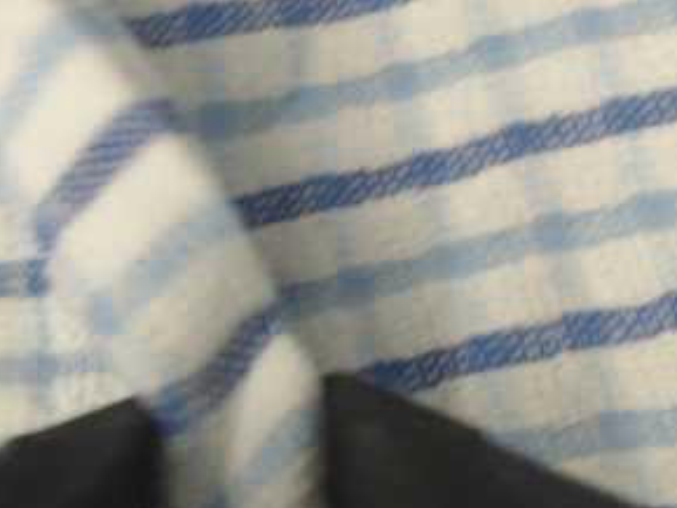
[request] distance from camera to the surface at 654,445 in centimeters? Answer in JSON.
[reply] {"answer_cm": 19.7}
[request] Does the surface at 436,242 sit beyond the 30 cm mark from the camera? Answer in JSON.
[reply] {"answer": false}
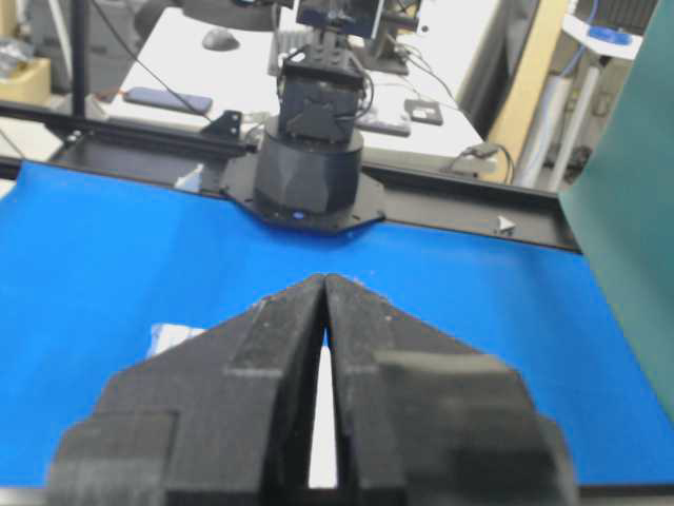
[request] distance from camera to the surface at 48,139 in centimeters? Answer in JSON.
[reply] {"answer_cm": 99.9}
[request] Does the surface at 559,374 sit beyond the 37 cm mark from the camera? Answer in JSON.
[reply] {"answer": true}
